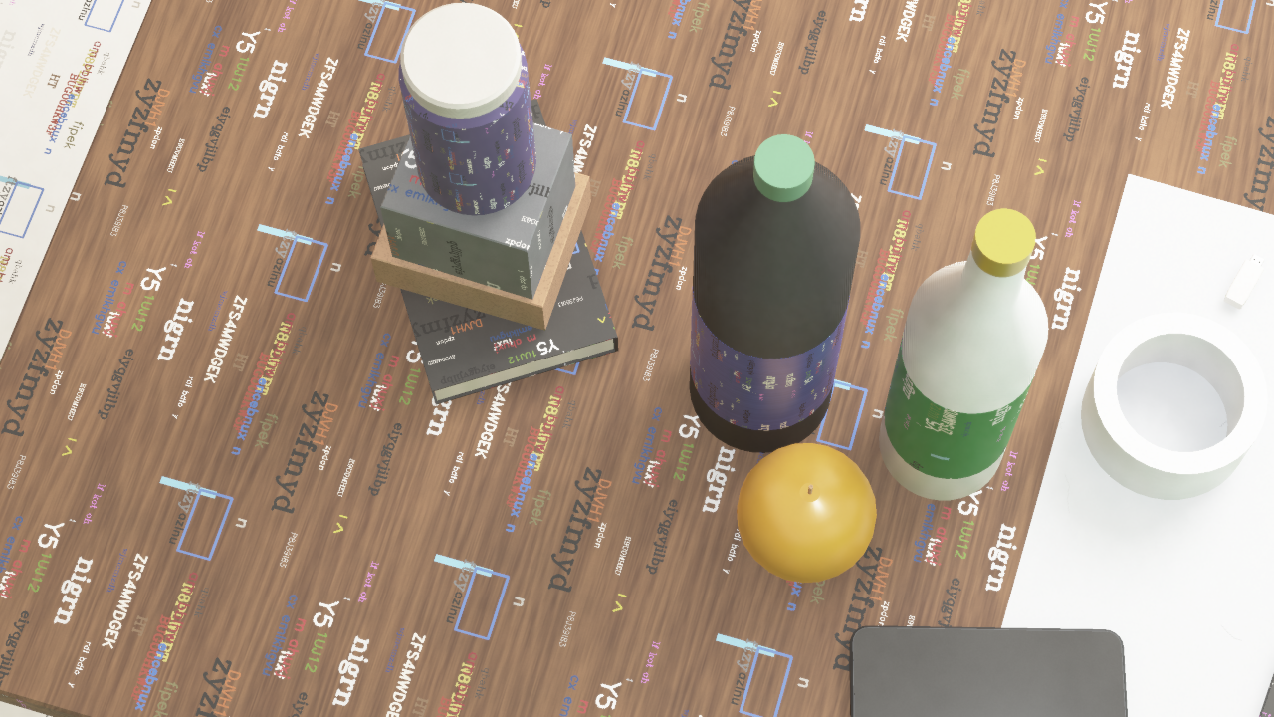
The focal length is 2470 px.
Operator: The jar @ (468,109) or the spot at (473,324), farther from camera?
Options: the spot at (473,324) | the jar @ (468,109)
Robot: the spot at (473,324)
Operator: Which sits in front relative to the camera, the bottle @ (770,296) or the spot at (614,262)?
Options: the bottle @ (770,296) | the spot at (614,262)
Robot: the bottle @ (770,296)
Operator: If I'm looking through this camera, how far away is the spot at (513,171)?
Options: 4.5 feet | 2.3 feet | 8.9 feet
Robot: 4.5 feet
Operator: Range to the spot at (453,376)?
Options: 9.5 feet | 18.4 feet | 2.6 feet | 4.9 feet
Robot: 4.9 feet
